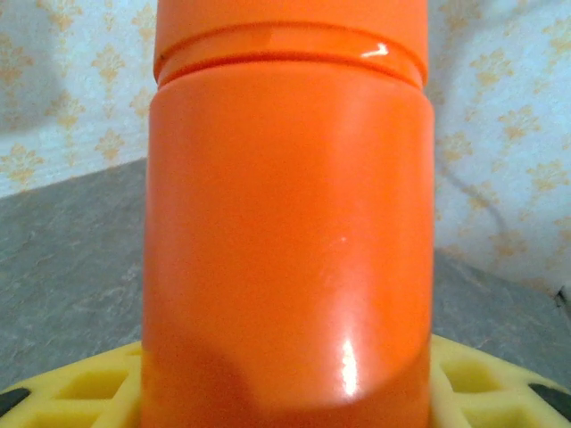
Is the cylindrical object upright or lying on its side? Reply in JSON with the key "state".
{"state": "upright"}
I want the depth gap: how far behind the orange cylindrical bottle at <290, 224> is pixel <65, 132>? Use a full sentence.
Compared with the orange cylindrical bottle at <290, 224>, pixel <65, 132> is farther from the lens by 43.5 cm.
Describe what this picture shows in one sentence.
A glossy orange cylindrical object stands close to the camera between yellow gripper fingers, with a grey marbled surface and floral-patterned wallpaper behind it.
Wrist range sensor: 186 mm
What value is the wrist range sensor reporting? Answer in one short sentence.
The wrist range sensor is reporting 186 mm.
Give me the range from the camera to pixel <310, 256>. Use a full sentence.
Relative to the camera, pixel <310, 256> sits at a depth of 5.0 cm.
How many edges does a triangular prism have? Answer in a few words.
Nine edges.
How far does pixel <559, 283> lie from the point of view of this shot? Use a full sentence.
From where the picture was taken, pixel <559, 283> is about 57.6 cm away.
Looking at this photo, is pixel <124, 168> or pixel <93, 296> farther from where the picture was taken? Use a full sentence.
Between pixel <124, 168> and pixel <93, 296>, the one lying at greater depth is pixel <124, 168>.
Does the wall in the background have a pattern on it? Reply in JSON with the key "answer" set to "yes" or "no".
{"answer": "yes"}
